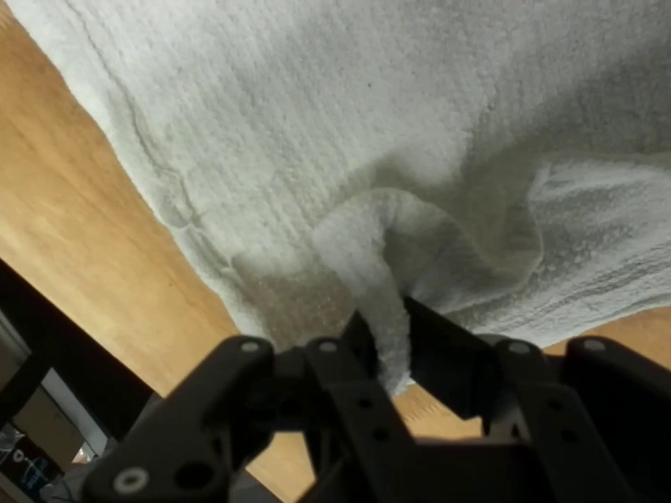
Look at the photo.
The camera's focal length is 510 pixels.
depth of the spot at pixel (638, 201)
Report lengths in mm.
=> The camera is 178 mm from the spot at pixel (638, 201).
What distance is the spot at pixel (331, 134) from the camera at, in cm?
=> I'd say 18.6 cm.
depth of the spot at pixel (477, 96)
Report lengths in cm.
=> Looks like 18.1 cm.
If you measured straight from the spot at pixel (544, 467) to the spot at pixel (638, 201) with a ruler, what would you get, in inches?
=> Roughly 5.1 in in a straight line.
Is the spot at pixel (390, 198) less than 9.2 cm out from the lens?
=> no
